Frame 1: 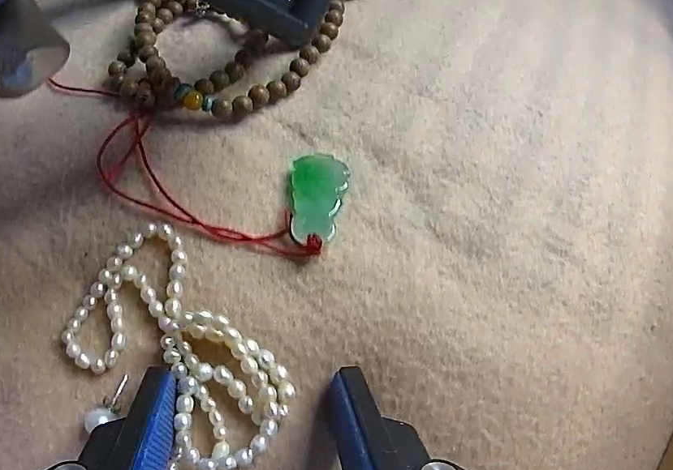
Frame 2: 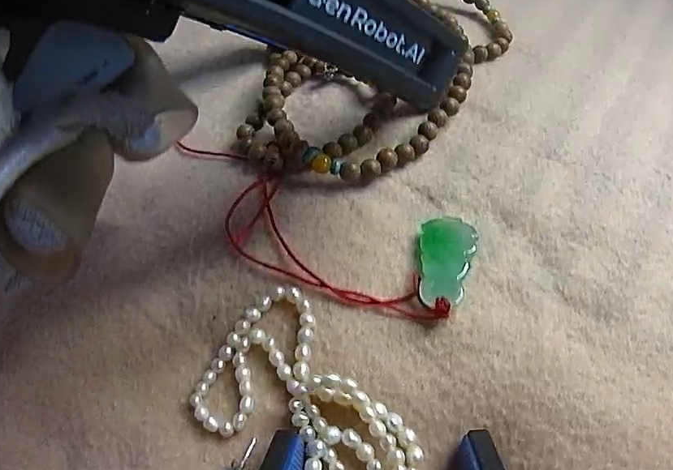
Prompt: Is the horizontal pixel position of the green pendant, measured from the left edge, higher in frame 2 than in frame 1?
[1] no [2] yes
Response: [2] yes

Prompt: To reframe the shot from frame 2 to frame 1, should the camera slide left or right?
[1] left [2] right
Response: [2] right

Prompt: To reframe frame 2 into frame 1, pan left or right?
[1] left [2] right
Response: [2] right

